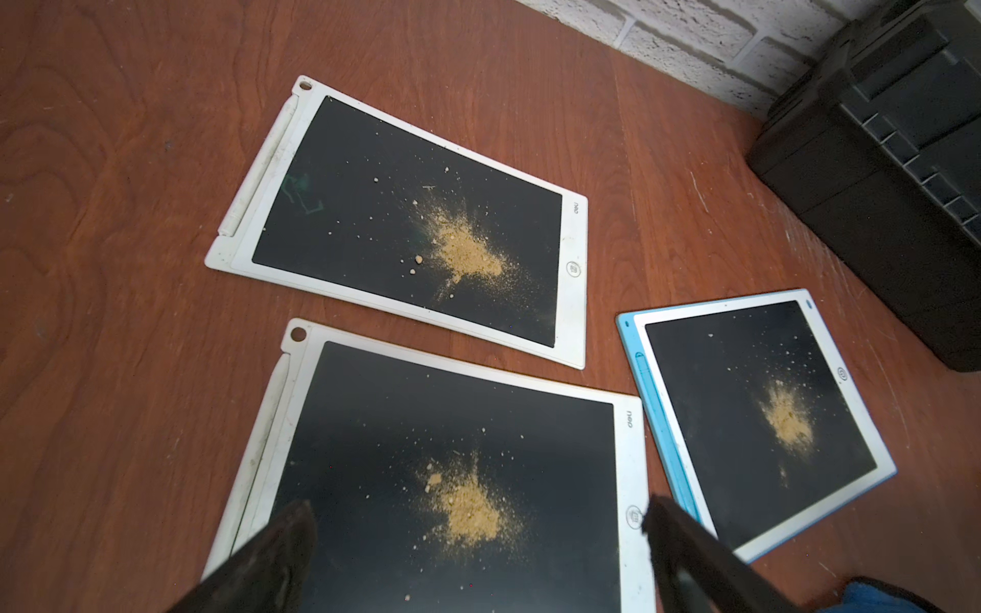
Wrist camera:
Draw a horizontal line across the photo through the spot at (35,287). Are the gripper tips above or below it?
In the photo, the gripper tips are below the spot at (35,287).
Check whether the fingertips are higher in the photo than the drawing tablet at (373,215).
No.
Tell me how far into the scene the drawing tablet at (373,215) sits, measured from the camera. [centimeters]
The camera is 24.0 cm from the drawing tablet at (373,215).
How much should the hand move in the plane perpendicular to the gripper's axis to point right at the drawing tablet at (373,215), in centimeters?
The offset is 7.6 cm to the left and 3.8 cm up.
